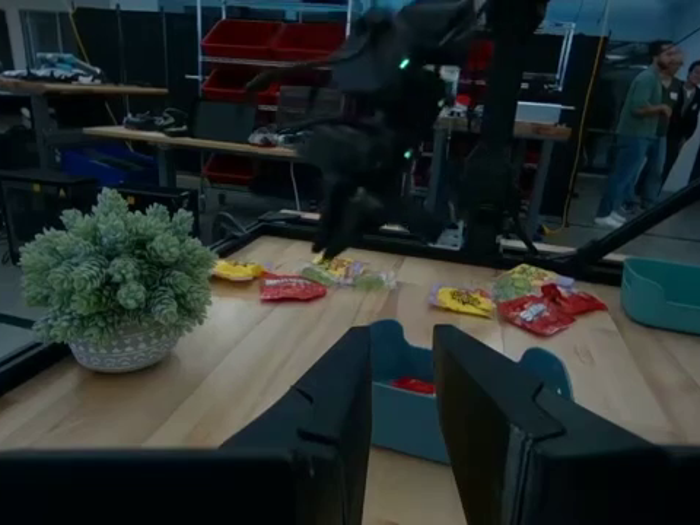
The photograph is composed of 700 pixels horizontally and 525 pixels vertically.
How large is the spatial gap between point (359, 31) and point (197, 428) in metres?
0.34

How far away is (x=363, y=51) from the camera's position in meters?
0.39

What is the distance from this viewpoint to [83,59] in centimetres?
385.3

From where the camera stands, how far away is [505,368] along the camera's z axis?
81 mm

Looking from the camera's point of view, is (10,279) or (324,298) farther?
(10,279)

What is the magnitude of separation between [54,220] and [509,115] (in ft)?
8.91

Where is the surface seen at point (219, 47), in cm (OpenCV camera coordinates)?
(-99.7, -164.3, 361.7)

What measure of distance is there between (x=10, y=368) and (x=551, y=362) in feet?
1.39

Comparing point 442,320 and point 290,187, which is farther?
point 290,187

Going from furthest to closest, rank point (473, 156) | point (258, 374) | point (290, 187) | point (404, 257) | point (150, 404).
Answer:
point (290, 187) > point (404, 257) > point (473, 156) > point (258, 374) > point (150, 404)

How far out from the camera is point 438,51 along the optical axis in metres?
0.42

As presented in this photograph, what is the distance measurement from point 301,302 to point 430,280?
0.643 ft

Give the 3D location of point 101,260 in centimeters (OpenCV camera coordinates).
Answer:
(-18.0, -0.2, 34.2)

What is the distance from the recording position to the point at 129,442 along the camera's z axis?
0.33 meters

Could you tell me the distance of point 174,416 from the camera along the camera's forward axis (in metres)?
0.35

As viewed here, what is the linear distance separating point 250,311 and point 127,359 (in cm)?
16.4

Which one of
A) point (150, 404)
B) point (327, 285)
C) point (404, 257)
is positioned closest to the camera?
point (150, 404)

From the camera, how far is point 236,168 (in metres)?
3.71

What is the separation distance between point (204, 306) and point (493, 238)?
49.2 cm

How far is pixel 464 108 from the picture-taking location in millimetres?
2683

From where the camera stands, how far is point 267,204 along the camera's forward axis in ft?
11.72

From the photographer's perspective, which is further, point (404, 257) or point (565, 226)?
point (565, 226)

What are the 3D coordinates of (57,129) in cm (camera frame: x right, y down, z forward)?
(-207.6, -94.7, 335.5)
